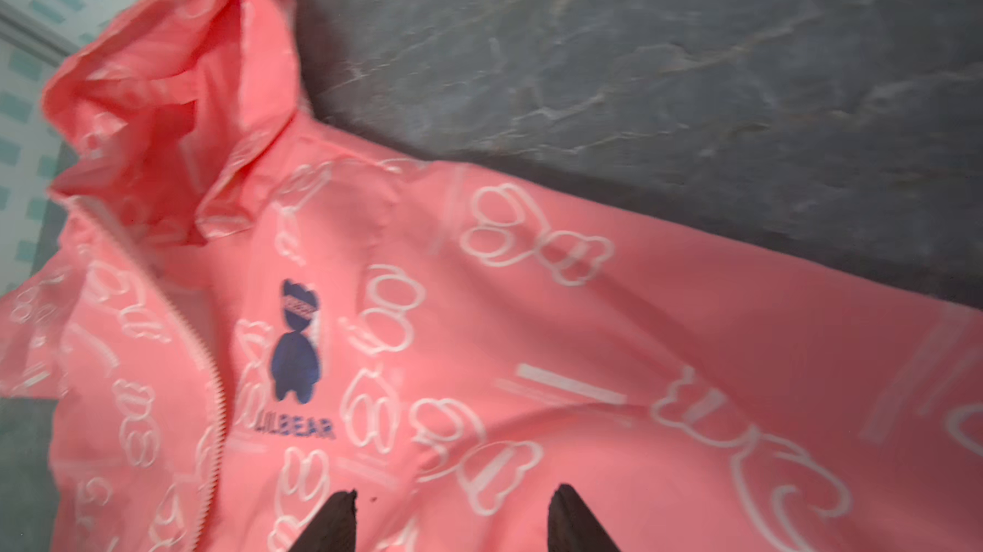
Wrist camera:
[request] If a hand at the photo's centre reaches for the navy bear logo, does it go left or right?
[reply] Left
[request] Nudging the navy bear logo so it sits nearer the image's vertical centre line means moving it which way, left or right?
[reply] Right
